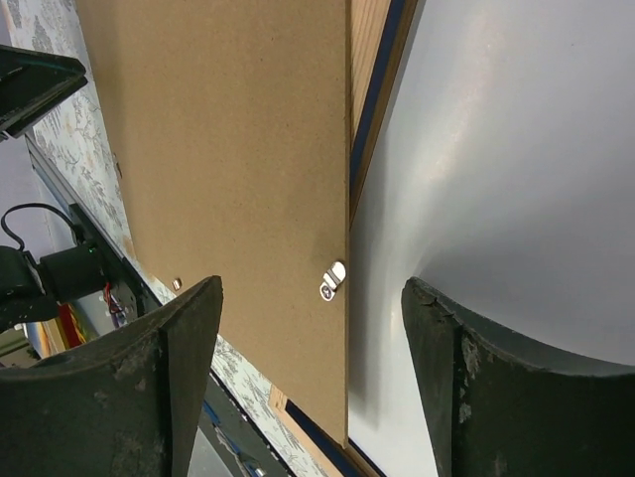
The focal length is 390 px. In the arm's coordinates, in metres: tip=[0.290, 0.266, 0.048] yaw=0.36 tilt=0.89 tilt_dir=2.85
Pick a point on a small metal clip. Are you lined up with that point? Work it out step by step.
Small metal clip: pixel (333, 277)
Going straight down, the gripper lands at: (339, 271)
Error right in the image: about -0.004 m
Error up in the image: about -0.004 m
Image right, in the arm's axes = (cos(yaw), sin(yaw)) = (cos(0.36), sin(0.36)) = (0.936, 0.352)
Image up, in the arm's axes = (-sin(yaw), cos(yaw)) = (-0.352, 0.936)
Move = error right * image right + error up * image up = -0.004 * (0.936, 0.352) + (-0.004) * (-0.352, 0.936) = (-0.002, -0.005) m
Target = tip + move = (0.290, 0.266) + (-0.002, -0.005) = (0.288, 0.261) m
Length of the move = sqrt((-0.002)^2 + (-0.005)^2) = 0.005 m
Lined up (within 0.02 m)? 0.005 < 0.02, so yes
